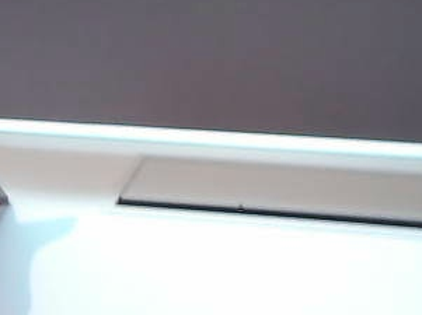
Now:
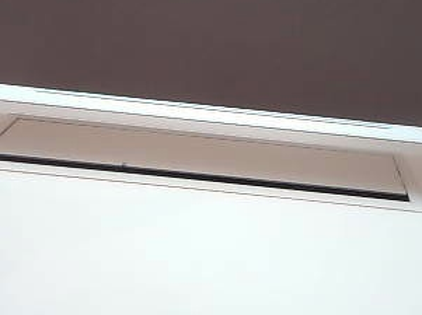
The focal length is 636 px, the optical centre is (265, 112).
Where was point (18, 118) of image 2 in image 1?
[147, 159]
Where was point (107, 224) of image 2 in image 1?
[233, 272]
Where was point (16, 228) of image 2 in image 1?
[156, 279]
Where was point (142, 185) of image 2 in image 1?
[260, 228]
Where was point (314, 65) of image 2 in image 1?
[415, 96]
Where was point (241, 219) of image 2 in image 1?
[353, 262]
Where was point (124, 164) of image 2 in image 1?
[242, 205]
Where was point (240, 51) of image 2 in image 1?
[342, 87]
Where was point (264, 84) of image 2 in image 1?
[367, 116]
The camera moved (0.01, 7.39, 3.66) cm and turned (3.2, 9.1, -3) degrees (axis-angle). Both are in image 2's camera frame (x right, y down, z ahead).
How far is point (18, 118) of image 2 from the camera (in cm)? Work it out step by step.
In image 1: (147, 159)
Lens distortion: small
Without the rotation = (147, 159) rotated by (-3.2, -9.1, 3) degrees = (34, 189)
Shift in y = 189 − 118 = 71 px
Pixels from centre = 189 − 112 = 77 px
Depth = (focal length × move down − pixels from centre × move ahead) / shift = (636 × 7.39 − 77 × 3.66) / 71 = (4700.04 − 281.82) / 71 = 4418.22 / 71 = 62.2 cm
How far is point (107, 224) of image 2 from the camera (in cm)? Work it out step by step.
In image 1: (233, 272)
Lens distortion: small
Without the rotation = (233, 272) rotated by (-3.2, -9.1, 3) degrees = (119, 310)
Shift in y = 310 − 224 = 86 px
Pixels from centre = 310 − 112 = 198 px
Depth = (focal length × move down − pixels from centre × move ahead) / shift = (636 × 7.39 − 198 × 3.66) / 86 = (4700.04 − 724.68) / 86 = 3975.36 / 86 = 46.2 cm
